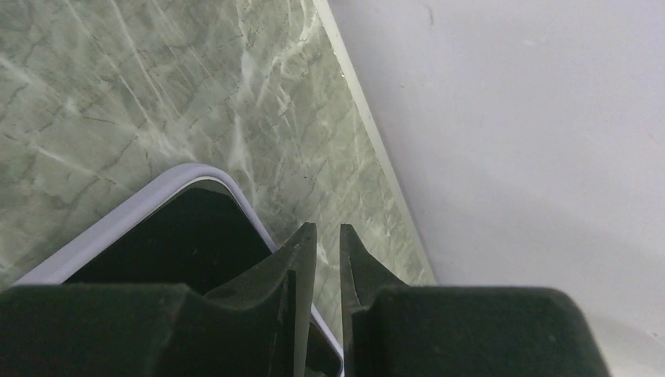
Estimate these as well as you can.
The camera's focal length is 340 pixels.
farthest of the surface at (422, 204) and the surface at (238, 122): surface at (422, 204)
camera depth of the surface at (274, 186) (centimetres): 14
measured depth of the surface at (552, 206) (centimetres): 18
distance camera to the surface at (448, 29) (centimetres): 15
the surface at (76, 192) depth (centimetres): 9
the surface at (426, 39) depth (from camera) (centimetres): 16
